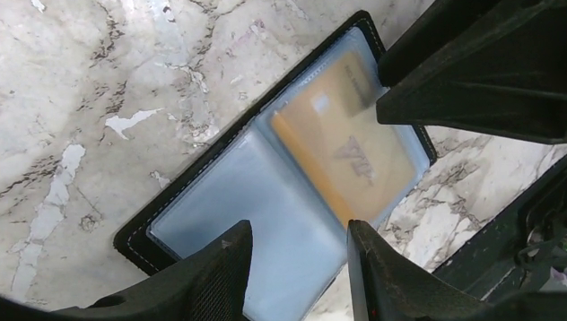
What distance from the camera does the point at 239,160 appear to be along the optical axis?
6.63 inches

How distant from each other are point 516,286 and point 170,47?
0.367 m

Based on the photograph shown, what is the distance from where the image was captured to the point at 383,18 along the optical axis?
0.678 ft

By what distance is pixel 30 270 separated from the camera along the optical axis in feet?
0.466

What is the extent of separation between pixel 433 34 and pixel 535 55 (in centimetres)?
4.9

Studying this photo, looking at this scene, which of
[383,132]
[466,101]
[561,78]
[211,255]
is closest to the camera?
[211,255]

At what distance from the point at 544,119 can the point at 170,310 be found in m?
0.159

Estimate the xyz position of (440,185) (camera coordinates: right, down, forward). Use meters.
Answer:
(0.109, 0.017, 0.260)

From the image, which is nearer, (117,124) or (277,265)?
(117,124)

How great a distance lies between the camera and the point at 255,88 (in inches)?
6.89

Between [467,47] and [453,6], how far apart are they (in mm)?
36

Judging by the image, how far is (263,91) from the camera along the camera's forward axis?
0.177 metres

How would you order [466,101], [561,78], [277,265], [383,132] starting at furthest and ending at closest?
[383,132], [277,265], [466,101], [561,78]

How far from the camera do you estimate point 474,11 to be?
166 mm

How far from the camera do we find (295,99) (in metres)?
0.177

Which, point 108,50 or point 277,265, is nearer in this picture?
point 108,50

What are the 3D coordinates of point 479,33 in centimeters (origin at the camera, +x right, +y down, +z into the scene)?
(7.1, -4.6, 13.7)

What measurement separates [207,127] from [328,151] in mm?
60

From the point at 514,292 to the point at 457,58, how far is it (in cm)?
30.3

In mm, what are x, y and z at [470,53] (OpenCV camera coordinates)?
(71, -41, 144)

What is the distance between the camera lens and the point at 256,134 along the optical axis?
17.1 centimetres

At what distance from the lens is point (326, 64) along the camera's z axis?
0.182m

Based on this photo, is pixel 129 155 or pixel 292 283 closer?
pixel 129 155
